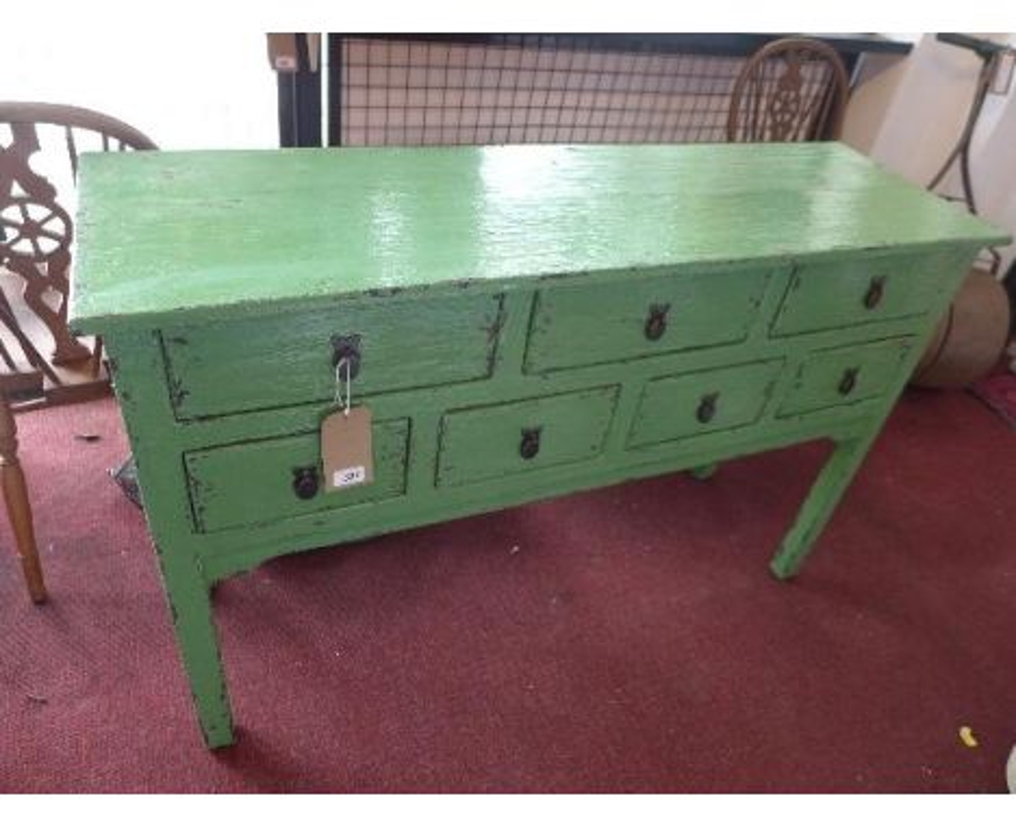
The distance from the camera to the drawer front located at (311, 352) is 112.3 cm.
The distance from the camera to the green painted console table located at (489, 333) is 120.1 cm.
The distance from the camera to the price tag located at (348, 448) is 120.2 cm.
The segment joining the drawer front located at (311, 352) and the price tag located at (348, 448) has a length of 13.9 cm.
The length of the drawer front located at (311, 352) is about 36.8 cm.
